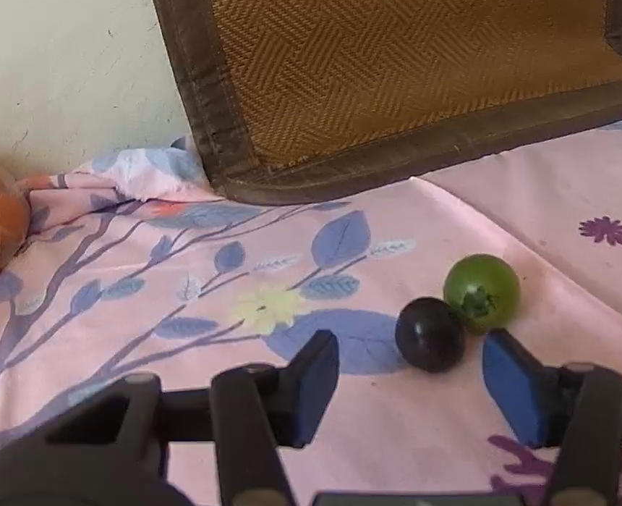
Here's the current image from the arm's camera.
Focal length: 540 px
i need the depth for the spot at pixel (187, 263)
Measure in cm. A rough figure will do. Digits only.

27

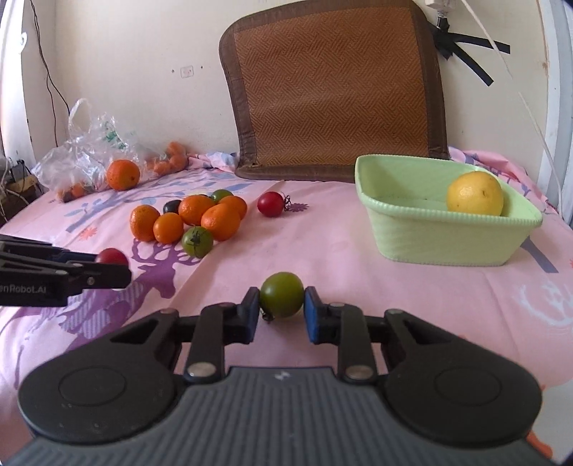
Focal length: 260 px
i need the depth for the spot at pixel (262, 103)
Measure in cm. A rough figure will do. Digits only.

46

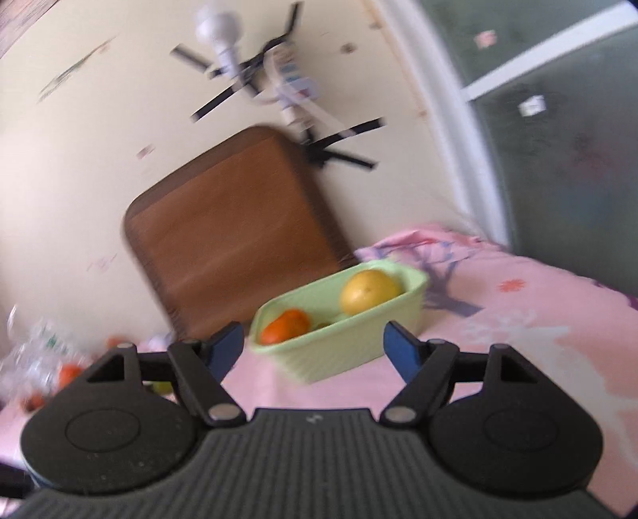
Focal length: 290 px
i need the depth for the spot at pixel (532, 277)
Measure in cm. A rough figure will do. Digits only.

25

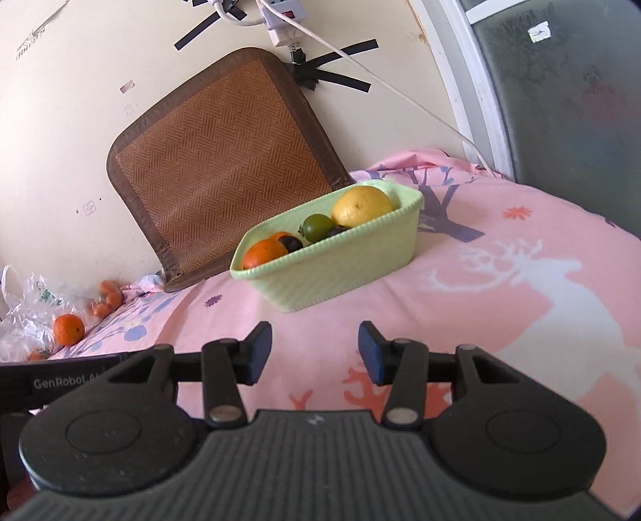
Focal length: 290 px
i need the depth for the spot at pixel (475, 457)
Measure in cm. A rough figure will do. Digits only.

4

